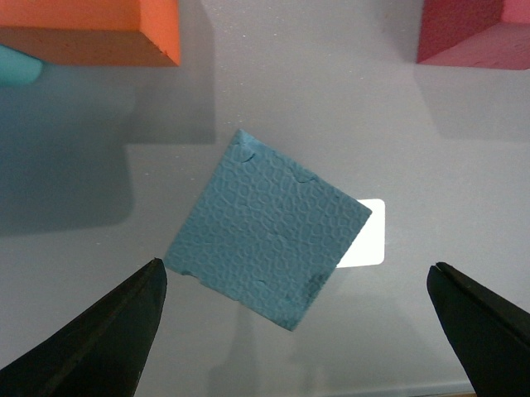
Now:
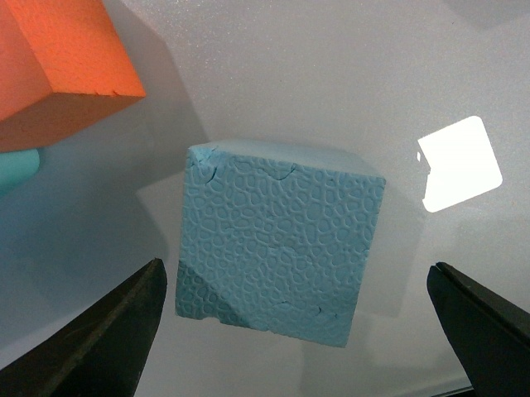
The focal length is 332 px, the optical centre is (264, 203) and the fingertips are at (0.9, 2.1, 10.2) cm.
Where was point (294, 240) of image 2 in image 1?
[291, 232]
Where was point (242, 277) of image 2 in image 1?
[236, 249]
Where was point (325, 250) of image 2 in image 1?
[310, 248]
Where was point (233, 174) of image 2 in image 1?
[267, 164]
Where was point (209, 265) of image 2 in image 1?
[213, 230]
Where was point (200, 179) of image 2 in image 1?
[239, 157]
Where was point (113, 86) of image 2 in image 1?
[167, 46]
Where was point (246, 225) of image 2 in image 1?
[258, 208]
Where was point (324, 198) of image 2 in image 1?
[326, 208]
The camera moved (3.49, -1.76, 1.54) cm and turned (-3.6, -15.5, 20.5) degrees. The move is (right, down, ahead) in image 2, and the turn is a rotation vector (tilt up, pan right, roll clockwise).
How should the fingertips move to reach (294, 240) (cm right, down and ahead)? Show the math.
Match in image 1: (291, 232)
Lens distortion: small
With the camera's turn undone = (291, 232) rotated by (3.6, 15.5, -20.5) degrees = (389, 184)
Parallax in x = 389 - 294 = 95 px
Pixels from centre = 389 - 264 = 125 px
Depth = (focal length * move right - pixels from centre * move ahead) / parallax = (332 * 3.49 - 125 * 1.54) / 95 = (1158.68 - 192.5) / 95 = 966.18 / 95 = 10.2 cm
Right of the camera = (x - centre x) * depth / focal length = (294 - 264) * 10.2 / 332 = 0.9 cm
Down from the camera = (y - centre y) * depth / focal length = (240 - 203) * 10.2 / 332 = 1.1 cm
Offset = (right, down, depth) - fingertips = (0.9, 1.1, 10.2) - (0.9, 2.1, 10.2) = (0.0, -1.0, 0.0) cm
Would the fingertips close on that exact spot? maybe
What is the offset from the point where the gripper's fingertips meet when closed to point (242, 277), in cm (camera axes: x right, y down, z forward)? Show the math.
Match in image 1: (236, 249)
Lens distortion: small
With the camera's turn undone = (236, 249) rotated by (3.6, 15.5, -20.5) degrees = (339, 220)
Parallax in x = 339 - 242 = 97 px
Pixels from centre = 339 - 264 = 75 px
Depth = (focal length * move right - pixels from centre * move ahead) / parallax = (332 * 3.49 - 75 * 1.54) / 97 = (1158.68 - 115.5) / 97 = 1043.18 / 97 = 10.8 cm
Right of the camera = (x - centre x) * depth / focal length = (242 - 264) * 10.8 / 332 = -0.7 cm
Down from the camera = (y - centre y) * depth / focal length = (277 - 203) * 10.8 / 332 = 2.4 cm
Offset = (right, down, depth) - fingertips = (-0.7, 2.4, 10.8) - (0.9, 2.1, 10.2) = (-1.6, 0.3, 0.6) cm
Would the fingertips close on that exact spot? yes
